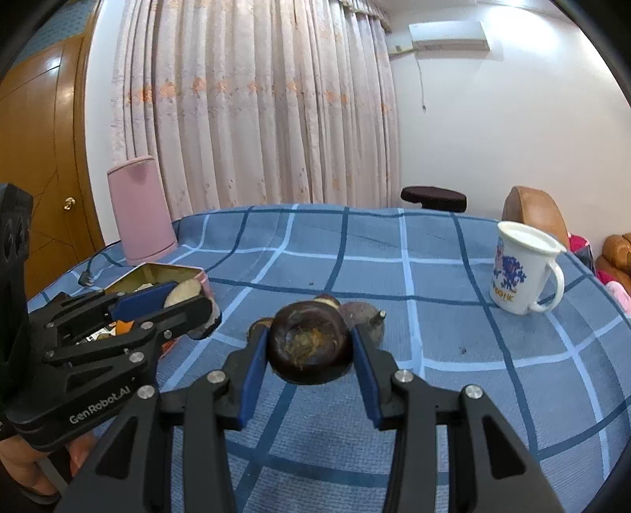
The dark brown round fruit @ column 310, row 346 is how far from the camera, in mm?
105 millimetres.
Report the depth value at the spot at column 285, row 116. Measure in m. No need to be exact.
1.26 metres.
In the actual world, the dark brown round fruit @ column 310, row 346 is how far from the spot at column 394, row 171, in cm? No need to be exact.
253 centimetres.
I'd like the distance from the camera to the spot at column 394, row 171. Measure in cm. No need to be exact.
223 centimetres.
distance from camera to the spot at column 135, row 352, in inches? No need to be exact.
3 inches.
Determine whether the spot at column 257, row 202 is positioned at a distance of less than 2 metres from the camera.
Yes.
